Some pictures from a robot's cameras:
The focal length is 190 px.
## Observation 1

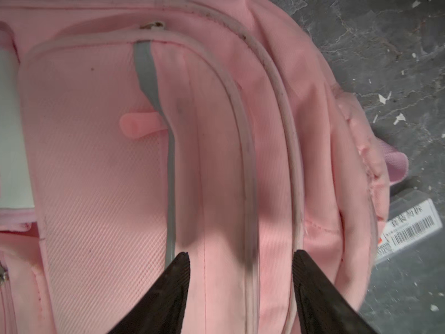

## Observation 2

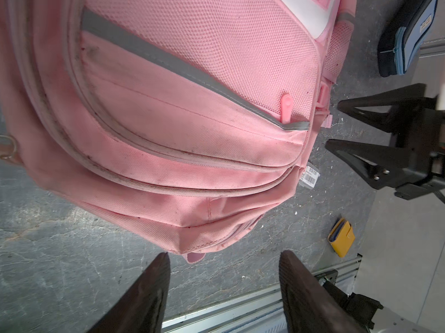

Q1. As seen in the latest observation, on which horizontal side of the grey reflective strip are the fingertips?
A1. right

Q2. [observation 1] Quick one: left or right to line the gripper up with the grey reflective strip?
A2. left

